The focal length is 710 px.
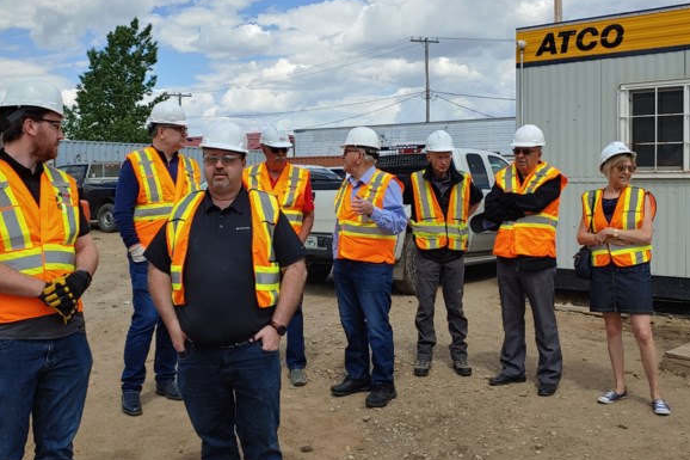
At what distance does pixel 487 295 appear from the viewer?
9.75 metres

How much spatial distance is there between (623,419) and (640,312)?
0.73 meters

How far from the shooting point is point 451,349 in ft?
20.2

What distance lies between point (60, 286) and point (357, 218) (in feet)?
9.14

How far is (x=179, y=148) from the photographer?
16.6 feet

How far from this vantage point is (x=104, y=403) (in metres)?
5.28

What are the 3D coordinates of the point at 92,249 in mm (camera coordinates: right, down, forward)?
(-1163, 88, 3210)

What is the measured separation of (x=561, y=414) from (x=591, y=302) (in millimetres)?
815

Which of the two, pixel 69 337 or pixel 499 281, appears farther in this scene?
pixel 499 281

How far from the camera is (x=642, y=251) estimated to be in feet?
16.8

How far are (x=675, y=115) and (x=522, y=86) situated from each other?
6.08ft

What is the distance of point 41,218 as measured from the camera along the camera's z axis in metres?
2.97

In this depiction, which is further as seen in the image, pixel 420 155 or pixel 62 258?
pixel 420 155

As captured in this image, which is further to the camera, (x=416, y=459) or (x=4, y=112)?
(x=416, y=459)

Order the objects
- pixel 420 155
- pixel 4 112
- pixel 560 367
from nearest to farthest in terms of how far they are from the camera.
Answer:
pixel 4 112 < pixel 560 367 < pixel 420 155

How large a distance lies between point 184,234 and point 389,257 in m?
2.31

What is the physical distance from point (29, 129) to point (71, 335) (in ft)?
3.00

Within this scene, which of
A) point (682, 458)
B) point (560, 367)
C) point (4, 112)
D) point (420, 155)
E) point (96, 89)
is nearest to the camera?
point (4, 112)

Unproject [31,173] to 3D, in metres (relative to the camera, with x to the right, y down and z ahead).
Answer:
(-1.37, -0.24, 3.01)

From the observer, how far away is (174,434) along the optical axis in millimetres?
4704

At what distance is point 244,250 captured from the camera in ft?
10.6

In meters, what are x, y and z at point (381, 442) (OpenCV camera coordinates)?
(0.23, 1.36, 4.67)

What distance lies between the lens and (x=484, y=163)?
34.4 feet
